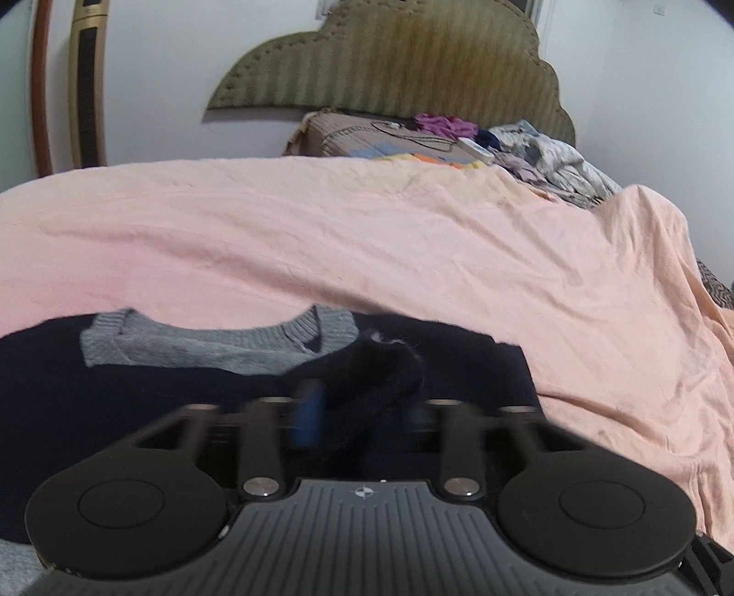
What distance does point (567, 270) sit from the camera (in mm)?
399

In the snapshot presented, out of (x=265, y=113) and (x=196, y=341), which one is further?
(x=265, y=113)

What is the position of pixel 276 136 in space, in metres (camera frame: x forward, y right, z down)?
(1.230, -0.350, -0.702)

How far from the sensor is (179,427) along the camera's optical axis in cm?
8.0

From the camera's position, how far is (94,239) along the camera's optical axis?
0.28 meters

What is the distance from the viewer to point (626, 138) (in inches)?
58.67

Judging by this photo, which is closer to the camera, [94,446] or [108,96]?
[94,446]

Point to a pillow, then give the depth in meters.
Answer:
(358, 137), 0.910 meters

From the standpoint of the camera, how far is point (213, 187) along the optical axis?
0.41 meters

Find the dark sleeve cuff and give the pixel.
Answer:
[380,372]

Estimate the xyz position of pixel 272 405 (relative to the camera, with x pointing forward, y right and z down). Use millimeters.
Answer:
(96, -27, 28)

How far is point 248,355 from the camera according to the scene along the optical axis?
0.668 feet

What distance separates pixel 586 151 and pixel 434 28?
4.775 feet

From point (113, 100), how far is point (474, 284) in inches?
54.85

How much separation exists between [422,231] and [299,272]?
0.612 ft

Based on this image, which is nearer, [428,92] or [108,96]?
[108,96]

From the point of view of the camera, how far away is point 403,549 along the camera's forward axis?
4.5cm

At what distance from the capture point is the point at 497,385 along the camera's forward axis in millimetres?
218

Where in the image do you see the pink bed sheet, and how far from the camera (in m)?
(413, 247), 0.369 m

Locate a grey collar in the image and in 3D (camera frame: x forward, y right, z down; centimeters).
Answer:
[220, 339], at (21.8, -9.7, 2.0)

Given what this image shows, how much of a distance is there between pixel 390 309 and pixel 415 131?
1.15 m

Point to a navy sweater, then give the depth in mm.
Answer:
(137,394), 162 mm
